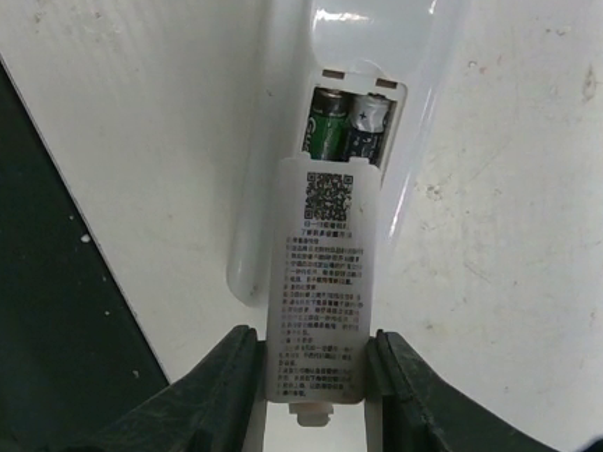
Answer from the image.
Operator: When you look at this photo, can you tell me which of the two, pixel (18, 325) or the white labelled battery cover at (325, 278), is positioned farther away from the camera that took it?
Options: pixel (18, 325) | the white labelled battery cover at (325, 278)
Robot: pixel (18, 325)
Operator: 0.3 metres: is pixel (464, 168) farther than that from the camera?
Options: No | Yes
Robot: No
